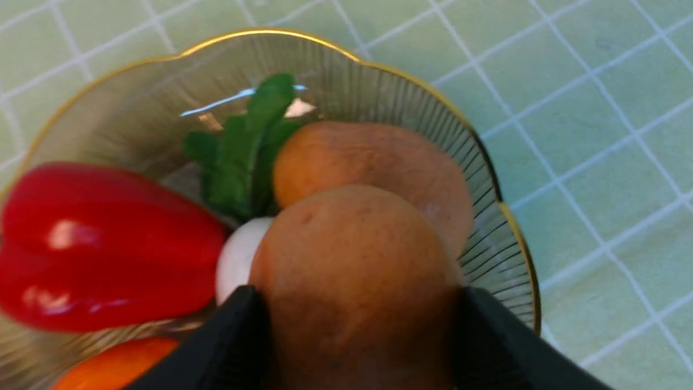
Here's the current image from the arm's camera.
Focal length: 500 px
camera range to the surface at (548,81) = 277 mm
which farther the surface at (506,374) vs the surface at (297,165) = the surface at (297,165)
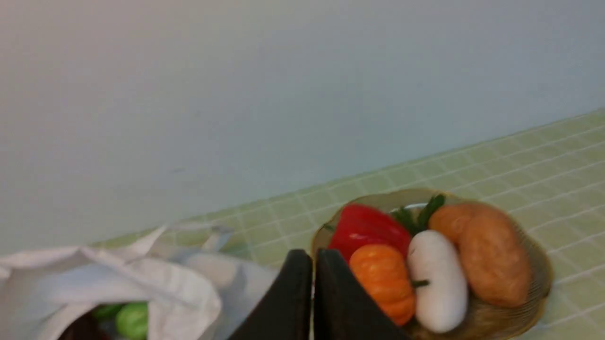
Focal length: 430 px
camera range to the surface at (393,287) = 385 mm
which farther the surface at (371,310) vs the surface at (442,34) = the surface at (442,34)
